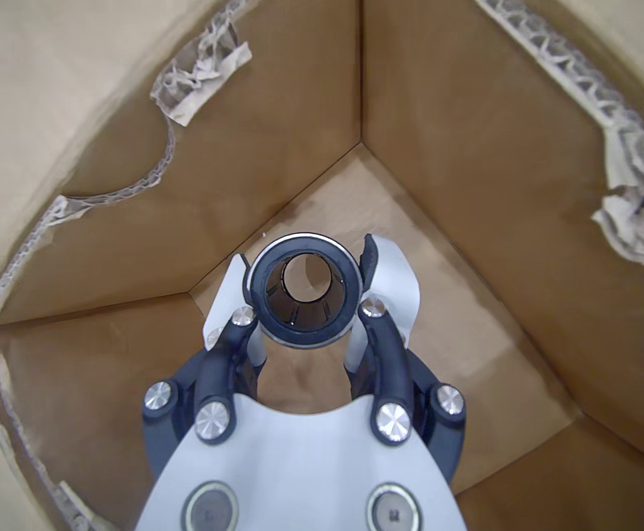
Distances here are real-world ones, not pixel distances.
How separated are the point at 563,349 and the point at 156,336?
27.6cm

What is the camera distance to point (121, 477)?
0.104 metres

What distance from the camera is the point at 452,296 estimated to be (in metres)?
0.185

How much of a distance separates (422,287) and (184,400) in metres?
0.176

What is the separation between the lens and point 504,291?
0.523ft

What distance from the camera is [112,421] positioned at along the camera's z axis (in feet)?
0.389

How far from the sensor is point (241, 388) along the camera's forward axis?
0.244ft

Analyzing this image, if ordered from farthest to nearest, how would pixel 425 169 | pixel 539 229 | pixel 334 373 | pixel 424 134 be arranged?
pixel 334 373 → pixel 425 169 → pixel 424 134 → pixel 539 229

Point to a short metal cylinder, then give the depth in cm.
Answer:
(257, 286), 9.9 cm

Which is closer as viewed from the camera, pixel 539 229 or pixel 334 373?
pixel 539 229

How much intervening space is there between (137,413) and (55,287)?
82 mm

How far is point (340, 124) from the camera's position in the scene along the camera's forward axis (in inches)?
6.28

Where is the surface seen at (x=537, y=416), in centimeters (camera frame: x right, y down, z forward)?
(17.8, 12.7, 16.8)

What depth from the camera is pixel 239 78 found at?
0.085 meters

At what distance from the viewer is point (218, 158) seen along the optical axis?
0.371 feet

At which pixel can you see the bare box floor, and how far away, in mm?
[453, 322], 184 mm

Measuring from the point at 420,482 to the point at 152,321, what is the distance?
20.0 cm

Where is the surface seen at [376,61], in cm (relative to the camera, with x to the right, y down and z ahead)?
(3.1, -9.3, 10.9)

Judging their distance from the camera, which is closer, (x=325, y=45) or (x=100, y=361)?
(x=325, y=45)
